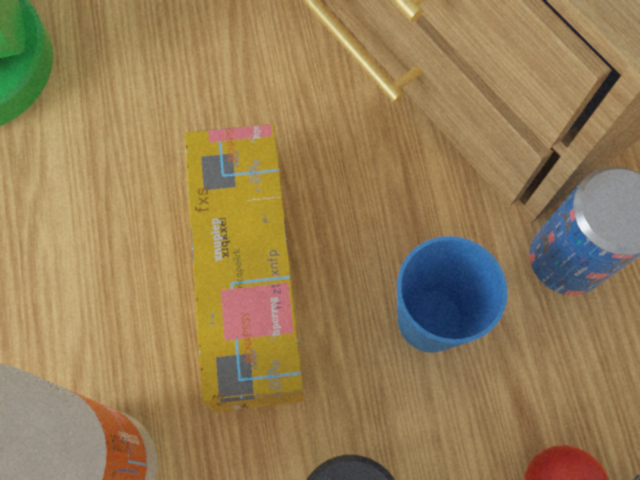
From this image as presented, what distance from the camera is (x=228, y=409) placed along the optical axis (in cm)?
59.2

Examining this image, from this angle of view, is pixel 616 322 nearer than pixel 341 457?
No

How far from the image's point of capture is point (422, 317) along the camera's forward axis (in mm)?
620

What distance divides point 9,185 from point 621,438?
0.548 meters

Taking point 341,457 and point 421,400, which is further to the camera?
point 421,400

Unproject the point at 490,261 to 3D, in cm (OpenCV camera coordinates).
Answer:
(12.1, 1.5, 53.6)

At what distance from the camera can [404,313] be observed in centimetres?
52.2

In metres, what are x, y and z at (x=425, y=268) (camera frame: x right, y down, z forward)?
(0.081, 0.022, 0.580)

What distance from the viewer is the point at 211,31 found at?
70.8 centimetres

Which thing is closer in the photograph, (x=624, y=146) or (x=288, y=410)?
(x=288, y=410)

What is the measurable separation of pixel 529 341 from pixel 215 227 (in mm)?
270

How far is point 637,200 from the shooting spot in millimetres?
528

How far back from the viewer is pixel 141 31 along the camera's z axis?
707 millimetres

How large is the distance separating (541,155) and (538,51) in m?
0.098

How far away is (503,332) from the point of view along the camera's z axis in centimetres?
62.1

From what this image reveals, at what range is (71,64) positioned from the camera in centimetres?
69.5

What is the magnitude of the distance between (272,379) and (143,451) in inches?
4.17

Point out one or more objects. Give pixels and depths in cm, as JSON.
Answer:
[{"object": "cup", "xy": [449, 294], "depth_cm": 62.1}, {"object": "can", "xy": [590, 233], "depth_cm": 52.1}]
